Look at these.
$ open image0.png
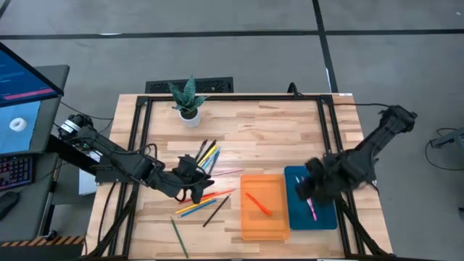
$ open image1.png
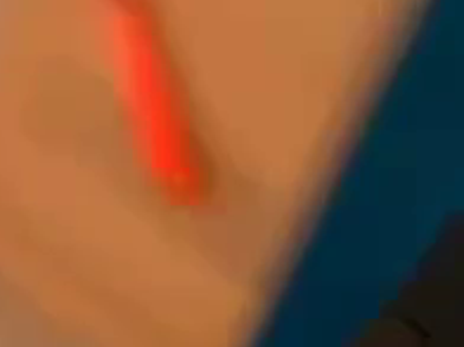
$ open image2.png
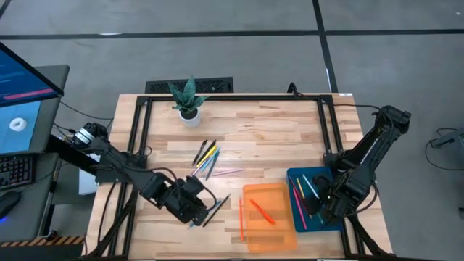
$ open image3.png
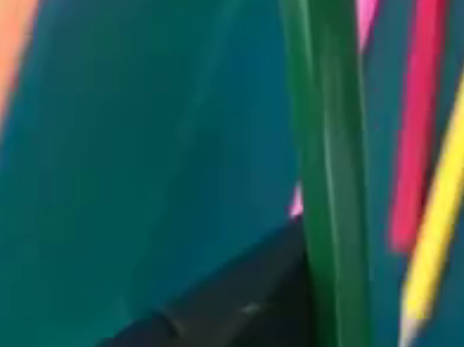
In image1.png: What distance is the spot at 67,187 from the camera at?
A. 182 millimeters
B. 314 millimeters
B
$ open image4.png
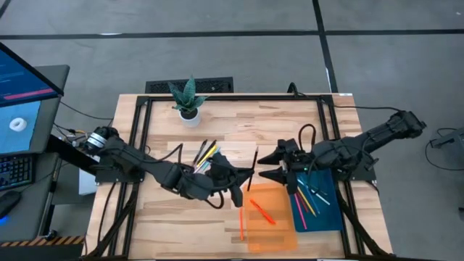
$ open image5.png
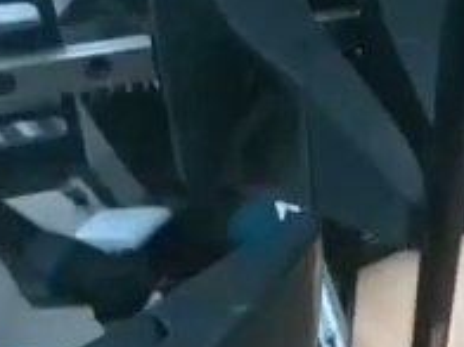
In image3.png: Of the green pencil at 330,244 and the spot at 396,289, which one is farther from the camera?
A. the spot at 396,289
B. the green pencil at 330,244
A
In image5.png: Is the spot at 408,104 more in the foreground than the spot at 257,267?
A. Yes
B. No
B
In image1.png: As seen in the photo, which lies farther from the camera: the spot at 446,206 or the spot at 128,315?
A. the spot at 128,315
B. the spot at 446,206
A
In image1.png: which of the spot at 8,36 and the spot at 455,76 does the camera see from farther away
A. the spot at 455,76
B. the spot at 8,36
B
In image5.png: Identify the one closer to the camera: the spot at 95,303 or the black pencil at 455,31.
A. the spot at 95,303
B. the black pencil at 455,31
B
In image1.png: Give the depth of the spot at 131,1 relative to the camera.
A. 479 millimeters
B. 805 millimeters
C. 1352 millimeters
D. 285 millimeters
D
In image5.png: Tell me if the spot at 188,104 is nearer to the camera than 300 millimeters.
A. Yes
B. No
A
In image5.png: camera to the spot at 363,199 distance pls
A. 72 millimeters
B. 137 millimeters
B
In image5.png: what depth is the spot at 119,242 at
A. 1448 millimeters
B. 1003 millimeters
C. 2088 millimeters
A
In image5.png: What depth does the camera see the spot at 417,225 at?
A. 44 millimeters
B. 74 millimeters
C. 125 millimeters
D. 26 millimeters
C
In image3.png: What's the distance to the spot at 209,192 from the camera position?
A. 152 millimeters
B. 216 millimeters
B
